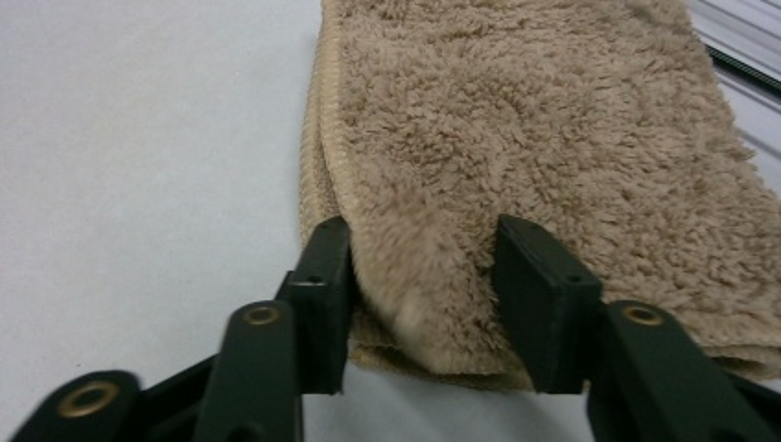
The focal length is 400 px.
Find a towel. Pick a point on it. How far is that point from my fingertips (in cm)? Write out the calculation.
Where the fingertips would meet: at (421, 251), depth ≈ 11.2 cm
Towel: at (551, 129), depth ≈ 10.2 cm
Ahead = object depth - fingertip depth = 10.2 - 11.2 = -1.0 cm
Right of the fingertips ≈ 3.3 cm
Down from the fingertips ≈ -3.2 cm
Distance = sqrt(ahead^2 + right^2 + down^2) = sqrt((-1.0)^2 + 3.3^2 + (-3.2)^2) = 4.7 cm
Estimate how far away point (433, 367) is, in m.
0.085
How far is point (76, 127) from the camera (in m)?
0.134
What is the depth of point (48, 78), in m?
0.142
